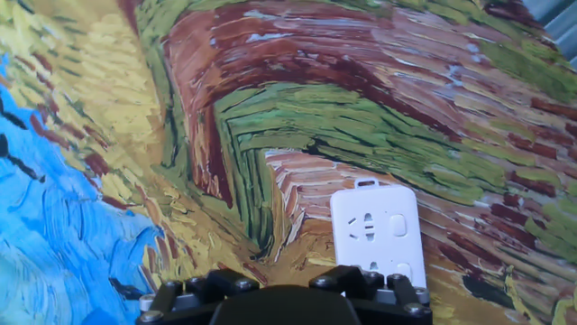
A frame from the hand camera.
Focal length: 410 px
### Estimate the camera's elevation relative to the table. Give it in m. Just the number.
0.382

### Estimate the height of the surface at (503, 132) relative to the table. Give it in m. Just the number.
0.000

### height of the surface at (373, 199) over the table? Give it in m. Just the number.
0.027

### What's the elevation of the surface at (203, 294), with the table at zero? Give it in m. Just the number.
0.237

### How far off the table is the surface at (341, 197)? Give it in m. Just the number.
0.026

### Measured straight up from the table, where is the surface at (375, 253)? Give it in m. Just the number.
0.028

